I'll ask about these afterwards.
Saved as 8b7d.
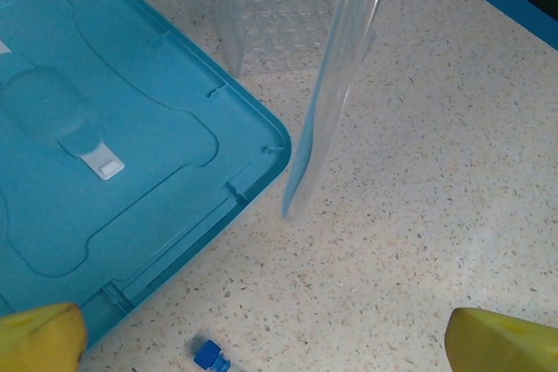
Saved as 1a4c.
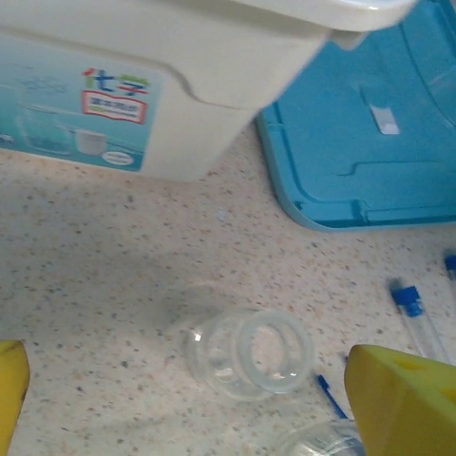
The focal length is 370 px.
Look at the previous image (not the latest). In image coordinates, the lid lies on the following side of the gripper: left.
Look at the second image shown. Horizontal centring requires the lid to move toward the left.
